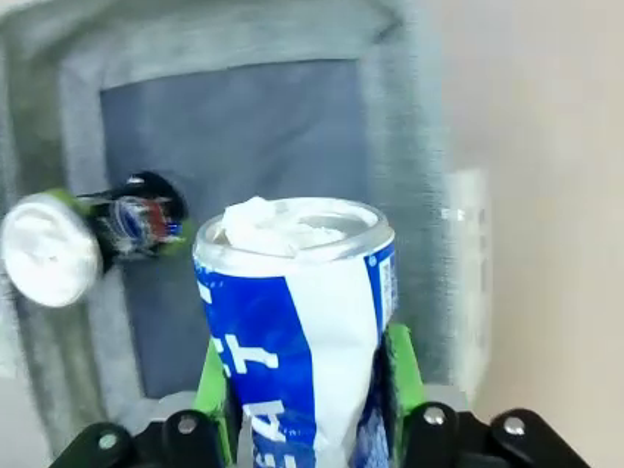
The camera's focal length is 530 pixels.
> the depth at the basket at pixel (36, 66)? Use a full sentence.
The range from the camera to the basket at pixel (36, 66) is 26.7 centimetres.
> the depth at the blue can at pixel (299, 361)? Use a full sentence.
The range from the camera to the blue can at pixel (299, 361) is 12.2 centimetres.
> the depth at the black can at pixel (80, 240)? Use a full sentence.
The range from the camera to the black can at pixel (80, 240) is 20.3 centimetres.
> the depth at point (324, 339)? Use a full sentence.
The range from the camera to point (324, 339) is 12.1 centimetres.
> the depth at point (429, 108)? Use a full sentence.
The range from the camera to point (429, 108) is 20.2 centimetres.
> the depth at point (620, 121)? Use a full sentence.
The range from the camera to point (620, 121) is 26.5 centimetres.
